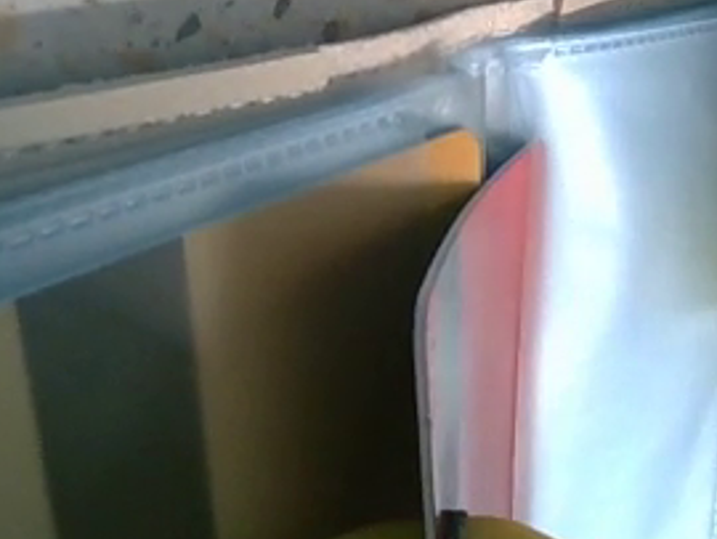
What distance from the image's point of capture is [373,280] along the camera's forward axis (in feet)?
0.337

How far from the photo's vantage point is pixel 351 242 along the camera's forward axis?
0.325ft

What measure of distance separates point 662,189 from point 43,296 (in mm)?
90

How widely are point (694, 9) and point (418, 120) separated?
0.200 feet

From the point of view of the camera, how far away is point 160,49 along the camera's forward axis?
0.267 feet

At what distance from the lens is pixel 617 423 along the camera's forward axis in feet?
0.477

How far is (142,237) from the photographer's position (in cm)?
8.1

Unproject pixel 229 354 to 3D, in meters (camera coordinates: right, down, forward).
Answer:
(-0.011, 0.007, 0.091)

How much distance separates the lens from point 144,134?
0.082m

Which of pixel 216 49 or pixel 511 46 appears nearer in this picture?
pixel 216 49

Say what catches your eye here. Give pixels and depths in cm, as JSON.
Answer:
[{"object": "red credit card", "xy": [471, 335], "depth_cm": 10.9}]

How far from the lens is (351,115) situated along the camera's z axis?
0.095m

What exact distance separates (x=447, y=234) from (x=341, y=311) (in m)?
0.013

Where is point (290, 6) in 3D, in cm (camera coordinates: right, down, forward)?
(-0.6, -2.3, 9.0)

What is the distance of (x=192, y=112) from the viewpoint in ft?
0.278

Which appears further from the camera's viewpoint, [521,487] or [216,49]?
[521,487]

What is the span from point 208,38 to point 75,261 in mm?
21

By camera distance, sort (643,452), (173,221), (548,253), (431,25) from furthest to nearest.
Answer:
(643,452)
(548,253)
(431,25)
(173,221)
